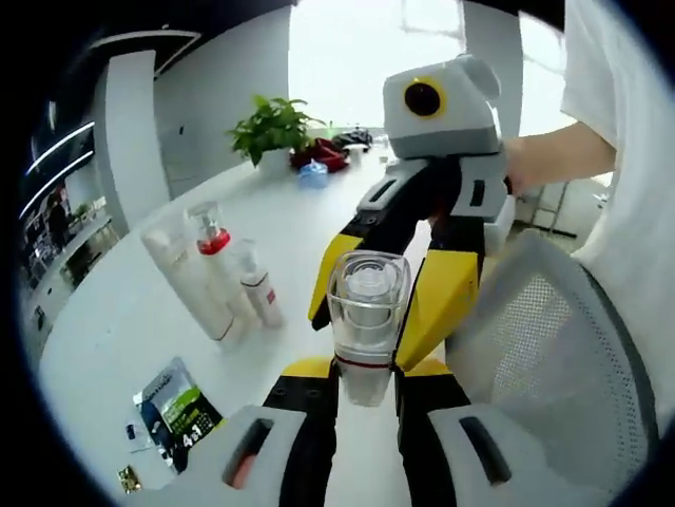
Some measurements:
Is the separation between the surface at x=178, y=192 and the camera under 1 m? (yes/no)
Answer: no
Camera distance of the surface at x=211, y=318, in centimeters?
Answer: 19.9 cm
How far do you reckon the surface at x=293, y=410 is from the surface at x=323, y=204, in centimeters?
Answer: 57.7 cm
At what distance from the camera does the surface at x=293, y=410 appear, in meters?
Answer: 0.060 m
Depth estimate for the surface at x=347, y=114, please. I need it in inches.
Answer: 72.9 in
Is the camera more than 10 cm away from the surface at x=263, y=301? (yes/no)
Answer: yes
